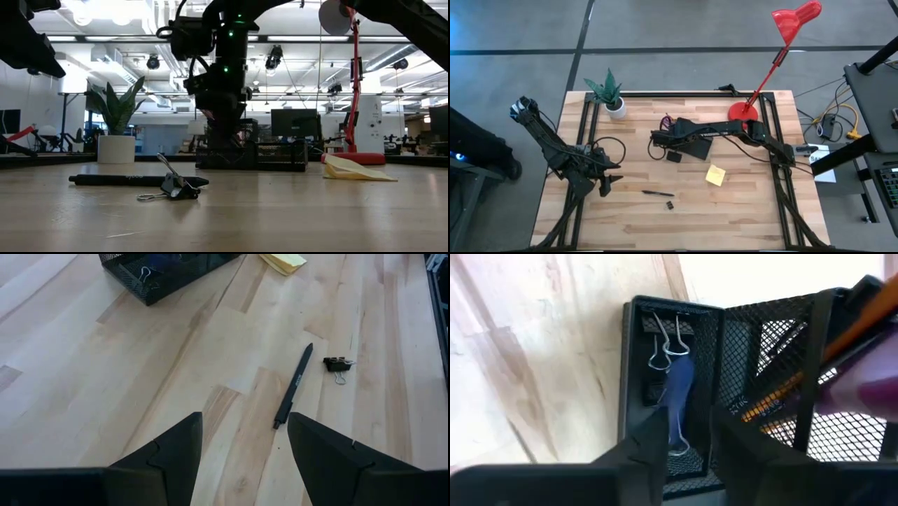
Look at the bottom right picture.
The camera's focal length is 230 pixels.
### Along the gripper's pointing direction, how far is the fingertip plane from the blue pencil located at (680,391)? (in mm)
44

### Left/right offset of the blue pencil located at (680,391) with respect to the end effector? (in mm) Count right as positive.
-6

